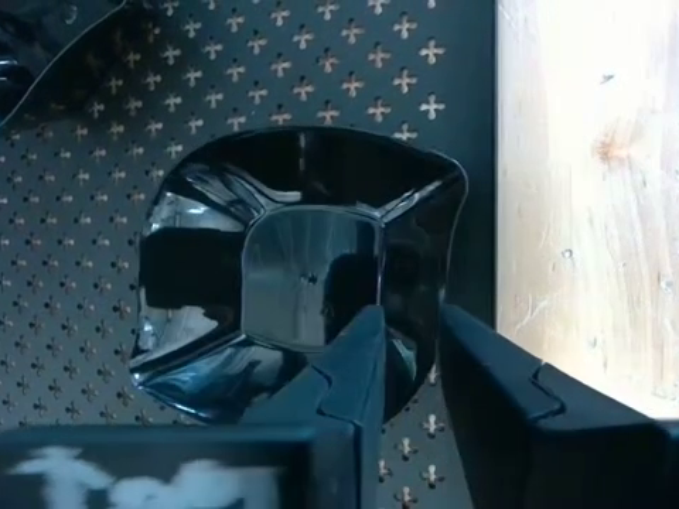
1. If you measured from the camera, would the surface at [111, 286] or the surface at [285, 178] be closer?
It's the surface at [285, 178].
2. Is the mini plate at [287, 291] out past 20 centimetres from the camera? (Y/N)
N
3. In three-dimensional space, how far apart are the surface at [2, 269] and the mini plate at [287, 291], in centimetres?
Estimated: 12.7 centimetres.
